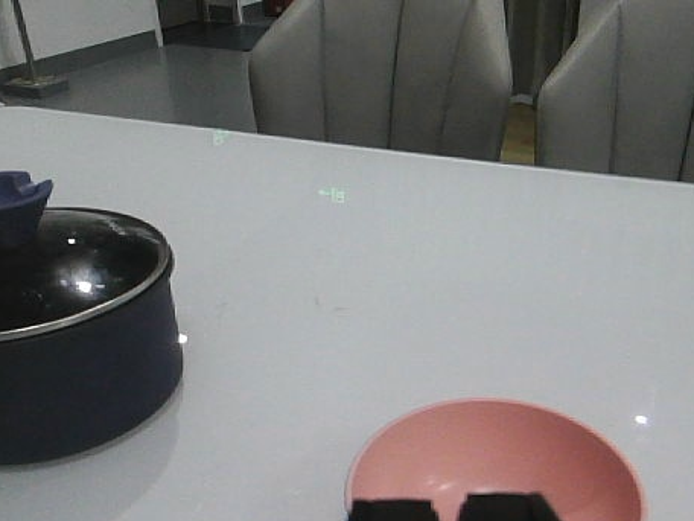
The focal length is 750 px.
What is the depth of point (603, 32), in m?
1.17
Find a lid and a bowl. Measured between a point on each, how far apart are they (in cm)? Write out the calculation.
Lid: pixel (89, 262), depth ≈ 44.1 cm
Bowl: pixel (446, 450), depth ≈ 39.7 cm
Gap across the image ≈ 23.2 cm
Depth gap = 44.1 - 39.7 = 4.4 cm
Straight-line distance = sqrt(gap across the image^2 + depth gap^2) = sqrt(23.2^2 + 4.4^2) = 23.6 cm
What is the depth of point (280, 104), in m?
1.33
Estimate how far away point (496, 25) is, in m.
1.24
